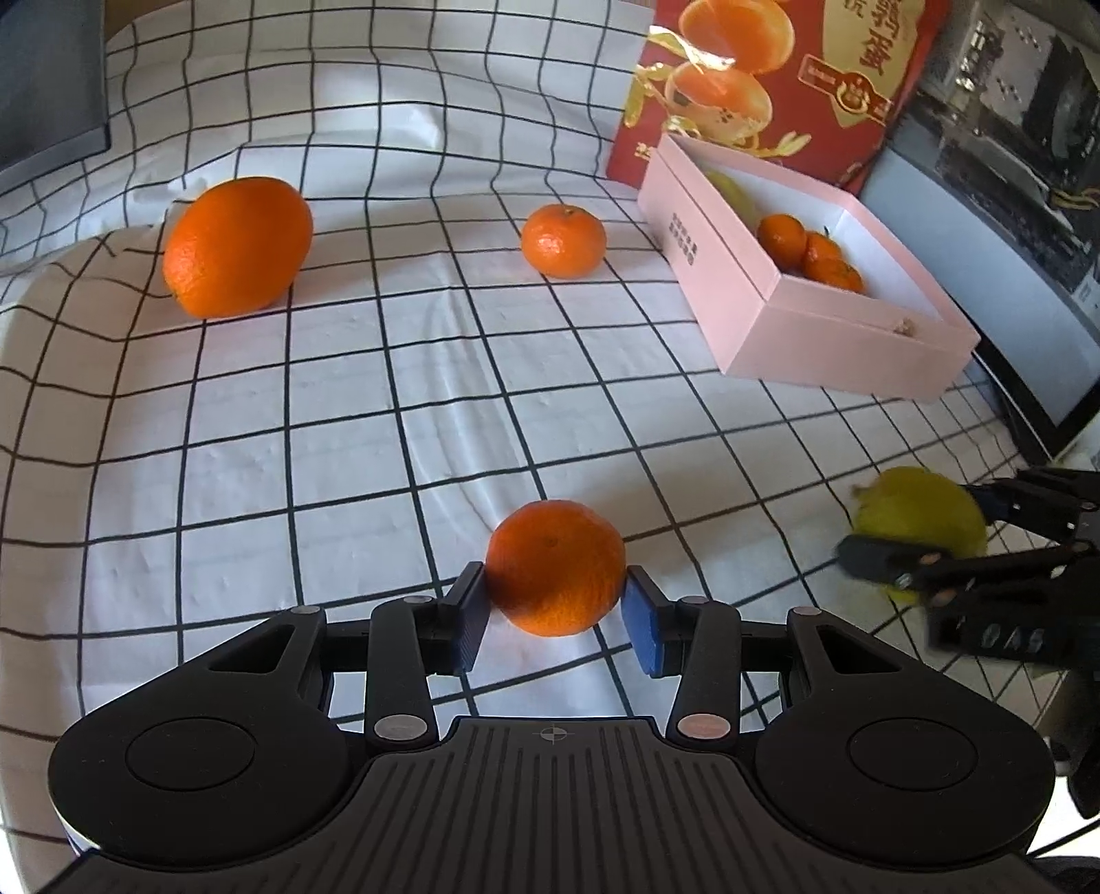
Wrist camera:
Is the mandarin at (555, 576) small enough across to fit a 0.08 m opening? yes
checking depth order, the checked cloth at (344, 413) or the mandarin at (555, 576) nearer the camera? the mandarin
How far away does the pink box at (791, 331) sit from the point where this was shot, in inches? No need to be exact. 9 in
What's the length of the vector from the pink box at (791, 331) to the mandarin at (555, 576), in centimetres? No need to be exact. 19 cm
